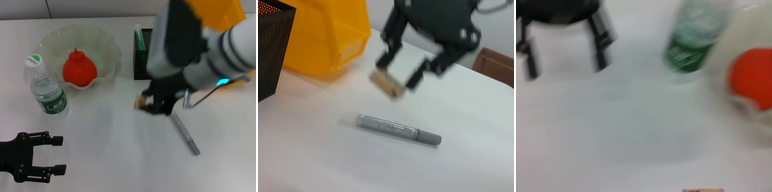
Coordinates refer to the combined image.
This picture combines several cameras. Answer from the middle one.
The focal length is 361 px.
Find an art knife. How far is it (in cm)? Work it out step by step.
Position in the image: (399, 129)
Opposite edges: (357, 119), (441, 142)
Size in the image = sqrt((441 - 357)**2 + (142 - 119)**2) = 87 px
True size ~ 10.8 cm
Depth = focal length * true size / size in the image = 361 * 10.8 / 87 = 44.8 cm
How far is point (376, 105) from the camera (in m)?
0.50
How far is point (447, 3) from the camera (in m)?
0.33
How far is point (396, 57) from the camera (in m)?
0.73
